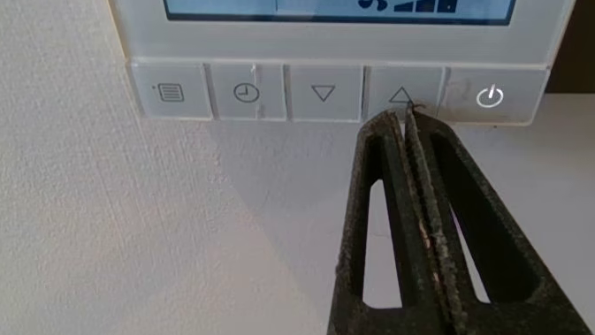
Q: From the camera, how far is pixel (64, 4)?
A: Its depth is about 13.3 centimetres.
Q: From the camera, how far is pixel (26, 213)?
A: Its depth is about 19.0 centimetres.
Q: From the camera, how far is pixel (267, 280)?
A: Its depth is about 21.0 centimetres.
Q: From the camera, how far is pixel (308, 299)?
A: Its depth is about 21.5 centimetres.
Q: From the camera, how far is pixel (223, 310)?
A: Its depth is about 22.8 centimetres.
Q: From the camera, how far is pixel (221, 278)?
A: Its depth is about 21.2 centimetres.
